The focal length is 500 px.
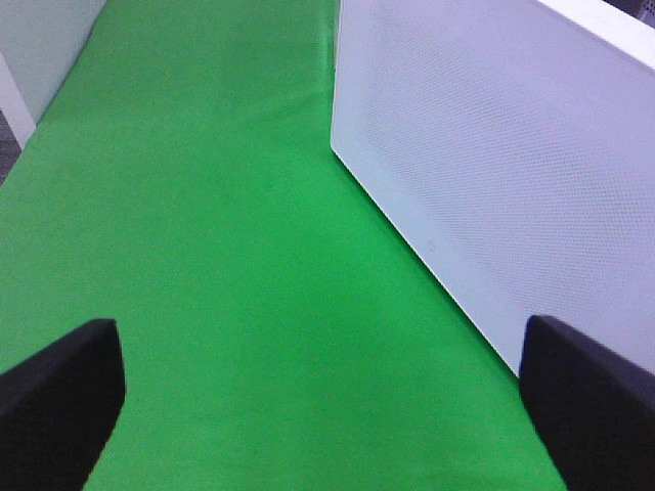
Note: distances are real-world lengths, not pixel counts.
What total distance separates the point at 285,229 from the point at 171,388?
173mm

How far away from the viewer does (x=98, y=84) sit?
0.63 m

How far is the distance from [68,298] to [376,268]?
262 mm

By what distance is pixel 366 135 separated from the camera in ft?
1.53

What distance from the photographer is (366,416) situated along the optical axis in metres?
0.36

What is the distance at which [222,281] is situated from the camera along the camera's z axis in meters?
0.44

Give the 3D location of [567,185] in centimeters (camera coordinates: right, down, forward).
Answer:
(13.4, -2.1, 28.2)

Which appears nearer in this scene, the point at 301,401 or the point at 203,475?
the point at 203,475

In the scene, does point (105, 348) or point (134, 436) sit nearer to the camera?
point (105, 348)

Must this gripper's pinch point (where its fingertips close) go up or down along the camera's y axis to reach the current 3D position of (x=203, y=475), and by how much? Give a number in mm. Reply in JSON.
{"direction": "down", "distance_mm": 135}

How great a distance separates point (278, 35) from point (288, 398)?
522 mm

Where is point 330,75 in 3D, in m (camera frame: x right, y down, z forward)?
(0.006, -0.191, 0.652)

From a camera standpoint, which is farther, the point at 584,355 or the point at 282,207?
the point at 282,207

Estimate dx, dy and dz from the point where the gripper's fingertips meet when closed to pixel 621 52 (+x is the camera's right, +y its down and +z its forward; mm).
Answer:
(133, -108, 108)

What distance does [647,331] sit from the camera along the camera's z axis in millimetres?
268

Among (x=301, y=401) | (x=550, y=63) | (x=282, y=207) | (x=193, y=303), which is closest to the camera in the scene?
(x=550, y=63)

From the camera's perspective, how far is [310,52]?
2.250 feet

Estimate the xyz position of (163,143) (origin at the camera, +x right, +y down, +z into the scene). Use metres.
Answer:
(-0.179, -0.087, 0.558)

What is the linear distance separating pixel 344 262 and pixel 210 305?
0.402 feet

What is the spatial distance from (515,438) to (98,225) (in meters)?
0.40

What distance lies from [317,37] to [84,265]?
44.7cm

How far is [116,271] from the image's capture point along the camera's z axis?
0.44m

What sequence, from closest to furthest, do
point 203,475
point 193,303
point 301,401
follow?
point 203,475 → point 301,401 → point 193,303

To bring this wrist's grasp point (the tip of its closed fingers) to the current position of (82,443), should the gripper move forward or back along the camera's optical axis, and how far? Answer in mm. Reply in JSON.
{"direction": "back", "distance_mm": 19}

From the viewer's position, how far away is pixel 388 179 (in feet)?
1.50

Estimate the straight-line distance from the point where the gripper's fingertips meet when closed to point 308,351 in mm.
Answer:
285

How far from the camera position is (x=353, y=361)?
392 mm
